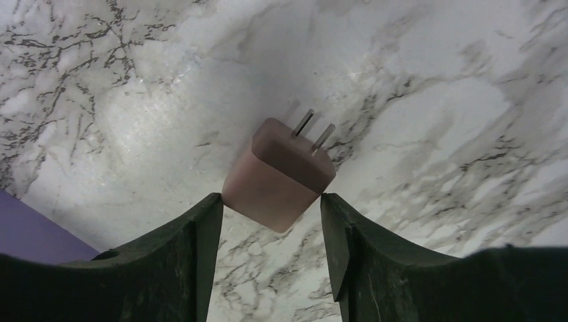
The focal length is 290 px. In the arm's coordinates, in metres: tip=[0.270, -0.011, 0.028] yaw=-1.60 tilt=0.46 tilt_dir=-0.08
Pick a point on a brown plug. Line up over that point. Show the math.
Brown plug: at (280, 176)
Going straight down, the gripper lands at: (272, 198)
Error right in the picture ~ 0.004 m
Error up in the picture ~ 0.017 m
Picture right, in the arm's axes = (cos(yaw), sin(yaw)) = (cos(-1.60), sin(-1.60)) = (-0.029, -1.000)
Picture up, in the arm's axes = (-sin(yaw), cos(yaw)) = (1.000, -0.029)
Move = error right * picture right + error up * picture up = 0.004 * (-0.029, -1.000) + 0.017 * (1.000, -0.029) = (0.017, -0.004) m
Target = tip + move = (0.270, -0.011) + (0.017, -0.004) = (0.287, -0.015) m
Length of the move = sqrt(0.017**2 + (-0.004)**2) = 0.017 m
Lined up before moving (within 0.02 m)? 0.017 < 0.02, so yes
